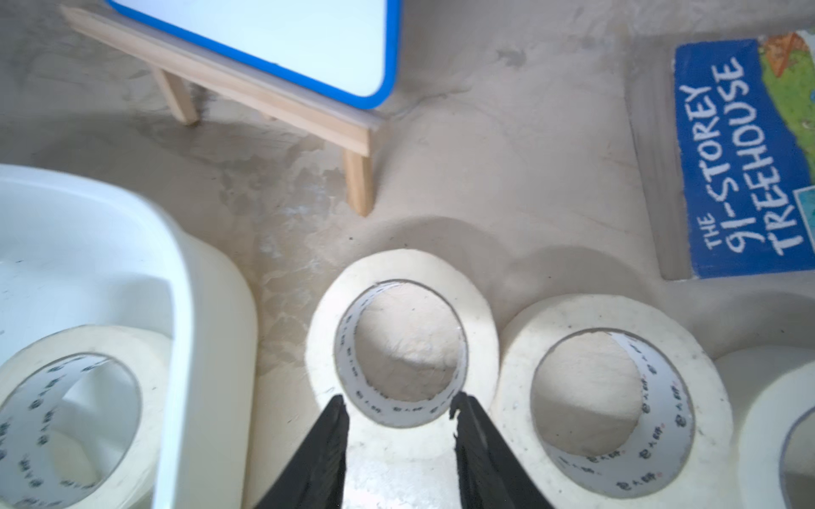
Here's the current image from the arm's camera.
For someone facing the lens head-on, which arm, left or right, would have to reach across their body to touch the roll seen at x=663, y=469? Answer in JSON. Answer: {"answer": "right"}
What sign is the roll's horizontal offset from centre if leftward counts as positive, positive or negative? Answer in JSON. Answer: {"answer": "negative"}
